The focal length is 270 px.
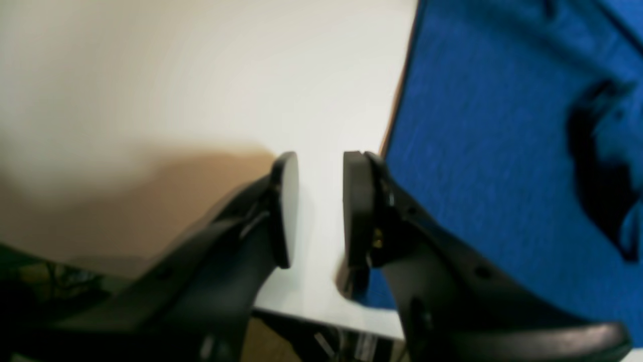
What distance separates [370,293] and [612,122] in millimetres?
220

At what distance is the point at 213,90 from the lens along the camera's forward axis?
0.148m

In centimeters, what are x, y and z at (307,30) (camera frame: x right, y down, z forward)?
(-1.2, -9.1, 16.1)

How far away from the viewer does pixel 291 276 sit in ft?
0.489

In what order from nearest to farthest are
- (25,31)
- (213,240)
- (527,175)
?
(213,240)
(25,31)
(527,175)

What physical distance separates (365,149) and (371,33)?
0.072 m

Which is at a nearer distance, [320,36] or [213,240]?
[213,240]

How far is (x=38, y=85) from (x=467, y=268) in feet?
0.656

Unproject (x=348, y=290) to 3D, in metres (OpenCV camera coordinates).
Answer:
(0.012, 0.060, 0.154)

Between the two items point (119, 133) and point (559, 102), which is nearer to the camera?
point (119, 133)

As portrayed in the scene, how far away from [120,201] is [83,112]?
0.049 m

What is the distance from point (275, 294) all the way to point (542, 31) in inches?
10.00

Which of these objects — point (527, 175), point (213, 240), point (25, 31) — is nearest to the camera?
point (213, 240)

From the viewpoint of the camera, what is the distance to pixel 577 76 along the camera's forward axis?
0.196 m

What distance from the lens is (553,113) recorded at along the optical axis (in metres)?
0.191

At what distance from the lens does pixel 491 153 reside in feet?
0.593

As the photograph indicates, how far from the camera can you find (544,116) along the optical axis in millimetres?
189

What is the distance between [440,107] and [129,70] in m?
0.180

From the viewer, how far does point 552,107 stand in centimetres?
19.1

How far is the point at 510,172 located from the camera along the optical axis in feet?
0.597

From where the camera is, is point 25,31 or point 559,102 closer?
point 25,31

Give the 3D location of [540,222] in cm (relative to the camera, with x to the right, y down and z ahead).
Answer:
(14.4, 2.6, 18.3)

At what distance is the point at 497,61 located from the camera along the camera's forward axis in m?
0.186
